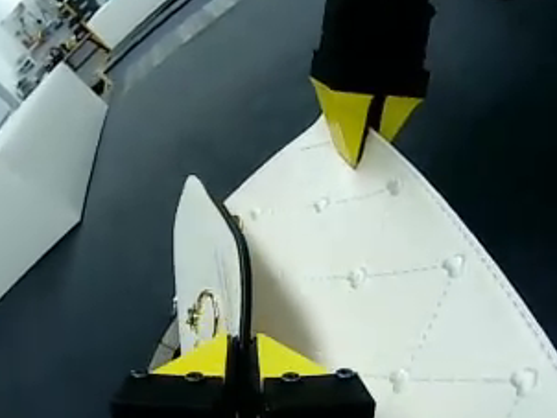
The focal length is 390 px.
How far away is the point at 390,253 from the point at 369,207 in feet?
0.089

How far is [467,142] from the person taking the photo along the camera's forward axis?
0.723 ft

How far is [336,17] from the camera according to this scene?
15.5cm

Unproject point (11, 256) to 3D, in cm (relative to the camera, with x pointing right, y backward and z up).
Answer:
(-38.4, -46.9, -7.2)

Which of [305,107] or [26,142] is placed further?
[26,142]

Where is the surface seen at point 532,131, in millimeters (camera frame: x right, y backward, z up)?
(154, -196, 45)

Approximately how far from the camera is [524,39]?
0.236m

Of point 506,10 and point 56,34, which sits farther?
point 56,34

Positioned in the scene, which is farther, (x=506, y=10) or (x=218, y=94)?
(x=218, y=94)

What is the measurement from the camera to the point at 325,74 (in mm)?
168

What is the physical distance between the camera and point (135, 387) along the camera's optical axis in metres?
0.080

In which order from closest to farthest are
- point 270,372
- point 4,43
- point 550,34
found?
1. point 270,372
2. point 550,34
3. point 4,43

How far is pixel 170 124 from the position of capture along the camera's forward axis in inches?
19.45

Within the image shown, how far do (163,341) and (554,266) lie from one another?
0.814 ft

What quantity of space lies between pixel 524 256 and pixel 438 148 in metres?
0.094

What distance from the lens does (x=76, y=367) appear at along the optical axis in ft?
0.983

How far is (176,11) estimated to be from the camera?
1041 mm

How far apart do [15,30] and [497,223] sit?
636.8cm

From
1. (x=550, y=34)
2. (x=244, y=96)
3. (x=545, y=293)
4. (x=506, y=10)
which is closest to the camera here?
(x=545, y=293)

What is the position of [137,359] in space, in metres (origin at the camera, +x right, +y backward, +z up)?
(-0.104, -0.265, -0.115)

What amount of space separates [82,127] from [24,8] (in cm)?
565.6

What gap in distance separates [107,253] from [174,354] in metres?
0.184

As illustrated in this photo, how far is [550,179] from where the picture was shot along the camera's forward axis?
17.4 centimetres
